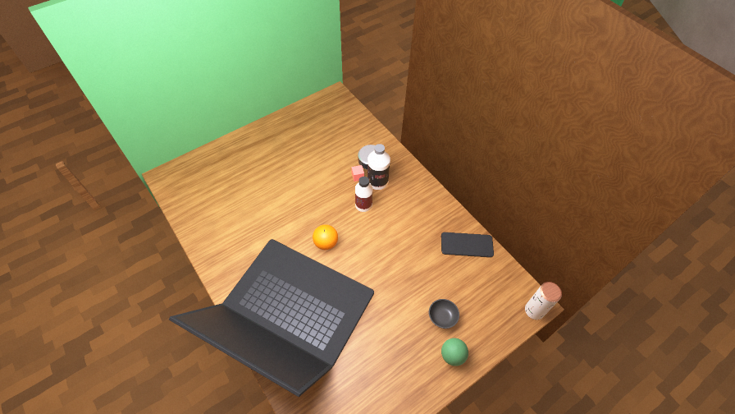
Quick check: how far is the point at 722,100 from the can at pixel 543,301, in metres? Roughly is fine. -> 0.6
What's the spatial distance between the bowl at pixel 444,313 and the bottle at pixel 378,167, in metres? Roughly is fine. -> 0.5
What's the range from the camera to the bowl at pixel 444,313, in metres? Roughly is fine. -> 1.2
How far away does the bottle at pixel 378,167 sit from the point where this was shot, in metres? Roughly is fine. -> 1.4
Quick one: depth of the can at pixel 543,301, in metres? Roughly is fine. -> 1.1
